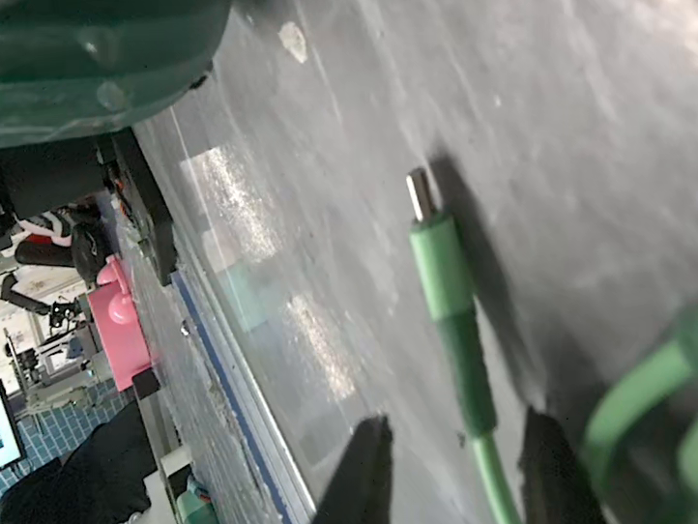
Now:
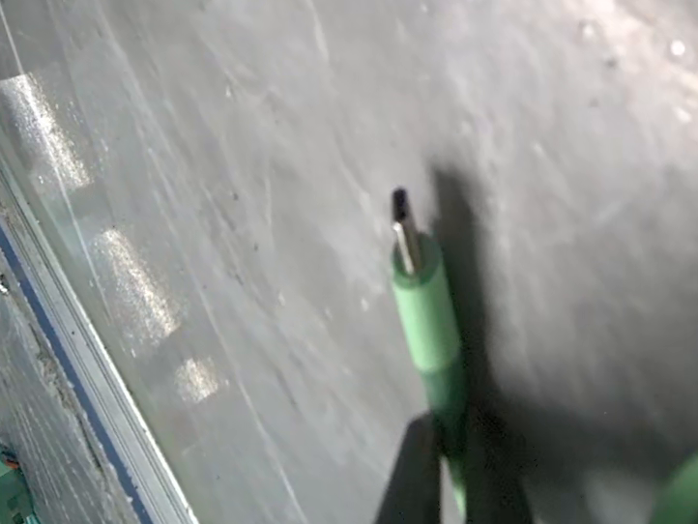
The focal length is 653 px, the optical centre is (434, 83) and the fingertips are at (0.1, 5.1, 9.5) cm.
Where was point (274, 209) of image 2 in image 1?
[332, 242]
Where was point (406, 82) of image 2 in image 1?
[382, 136]
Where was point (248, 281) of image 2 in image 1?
[327, 304]
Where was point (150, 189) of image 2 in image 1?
[265, 236]
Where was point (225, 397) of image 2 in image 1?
[328, 409]
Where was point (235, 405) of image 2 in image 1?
[334, 414]
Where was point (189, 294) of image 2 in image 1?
[296, 320]
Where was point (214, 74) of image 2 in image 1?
[287, 141]
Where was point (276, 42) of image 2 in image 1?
[315, 113]
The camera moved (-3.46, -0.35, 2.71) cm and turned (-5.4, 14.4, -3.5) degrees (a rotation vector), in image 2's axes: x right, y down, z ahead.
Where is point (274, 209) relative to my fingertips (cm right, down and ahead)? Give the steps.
Same point in image 1: (332, 242)
Lens distortion: small
Corrected for the turn = (332, 242) rotated by (5.4, -14.4, 3.5) degrees = (148, 175)
Parallax in x = 148 − 274 = -126 px
Pixels from centre = 148 − 434 = -286 px
Depth = (focal length × move right − pixels from centre × move ahead) / parallax = (653 × (-3.46) − (-286) × 2.71) / (-126) = (-2259.38 − (-775.06)) / (-126) = -1484.32 / (-126) = 11.8 cm
Right of the camera ≈ -2.9 cm
Down from the camera ≈ 2.1 cm
Offset = (right, down, depth) − fingertips = (-2.9, 2.1, 11.8) − (0.1, 5.1, 9.5) = (-3.0, -3.0, 2.3) cm
Is that point where the fingertips would close? no
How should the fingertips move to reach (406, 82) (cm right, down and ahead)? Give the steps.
Same point in image 1: (382, 136)
Lens distortion: small
Corrected for the turn = (382, 136) rotated by (5.4, -14.4, 3.5) degrees = (209, 67)
Parallax in x = 209 − 406 = -197 px
Pixels from centre = 209 − 434 = -225 px
Depth = (focal length × move right − pixels from centre × move ahead) / parallax = (653 × (-3.46) − (-225) × 2.71) / (-197) = (-2259.38 − (-609.75)) / (-197) = -1649.63 / (-197) = 8.4 cm
Right of the camera = (x − centre x) × depth / focal length = (406 − 434) × 8.4 / 653 = -0.4 cm
Down from the camera = (y − centre y) × depth / focal length = (82 − 83) × 8.4 / 653 = 0.0 cm
Offset = (right, down, depth) − fingertips = (-0.4, 0.0, 8.4) − (0.1, 5.1, 9.5) = (-0.5, -5.1, -1.1) cm
Is that point where the fingertips would close? no
